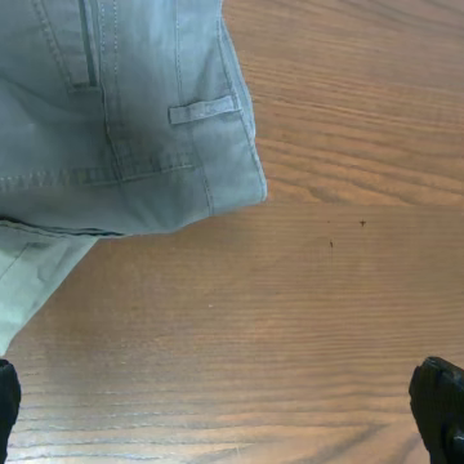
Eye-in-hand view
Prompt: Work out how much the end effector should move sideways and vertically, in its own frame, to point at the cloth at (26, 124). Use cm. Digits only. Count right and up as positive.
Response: -9.0, 3.1

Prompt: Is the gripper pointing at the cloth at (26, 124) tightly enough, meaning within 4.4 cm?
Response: Nope

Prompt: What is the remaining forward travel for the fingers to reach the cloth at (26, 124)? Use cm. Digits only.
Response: 12.9

